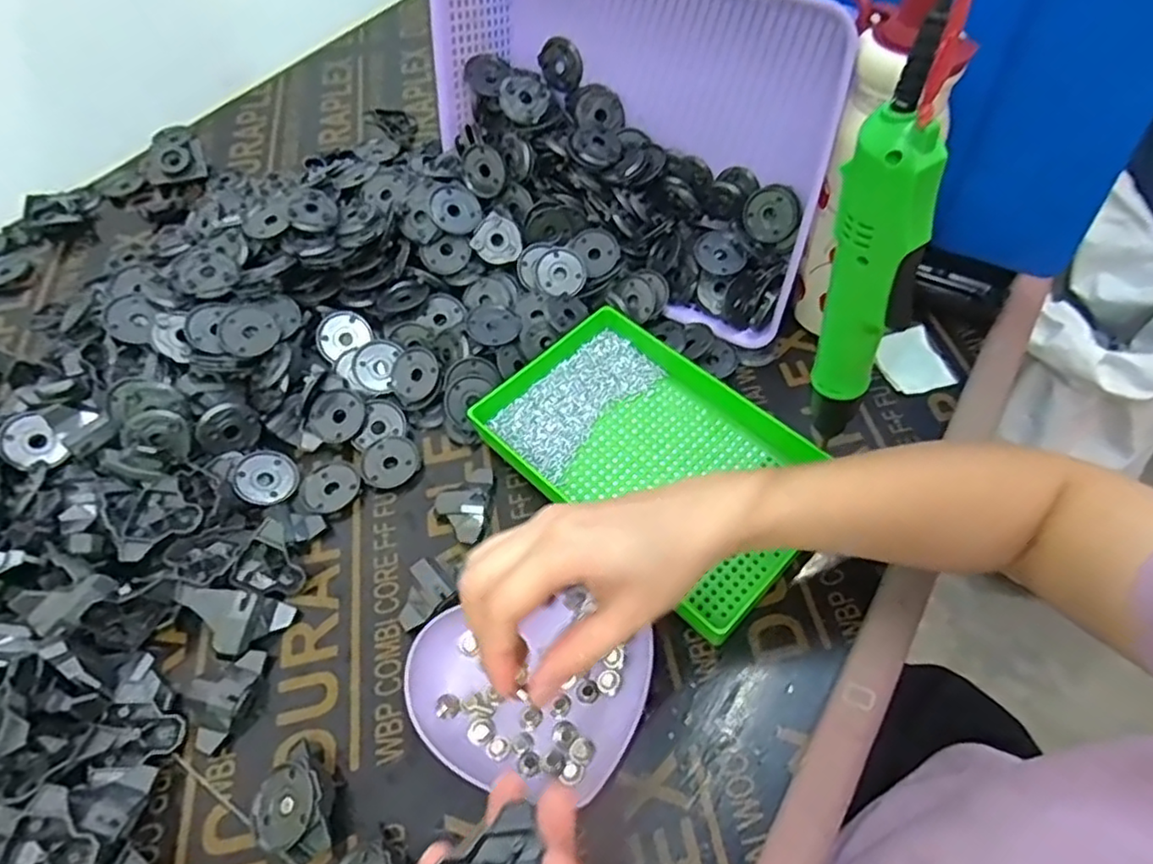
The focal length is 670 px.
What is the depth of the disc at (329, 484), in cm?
51.1
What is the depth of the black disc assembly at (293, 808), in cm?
38.1
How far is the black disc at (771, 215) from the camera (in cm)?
57.4
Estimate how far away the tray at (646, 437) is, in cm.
50.4
